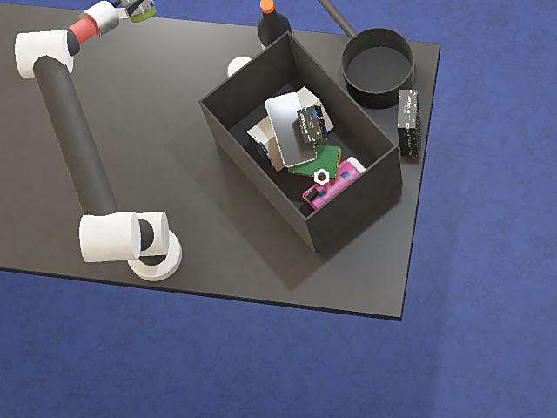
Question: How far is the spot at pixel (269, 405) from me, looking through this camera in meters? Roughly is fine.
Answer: 4.2

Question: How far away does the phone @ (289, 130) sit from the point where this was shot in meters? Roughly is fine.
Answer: 3.3

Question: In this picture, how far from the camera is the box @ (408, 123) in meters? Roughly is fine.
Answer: 3.3

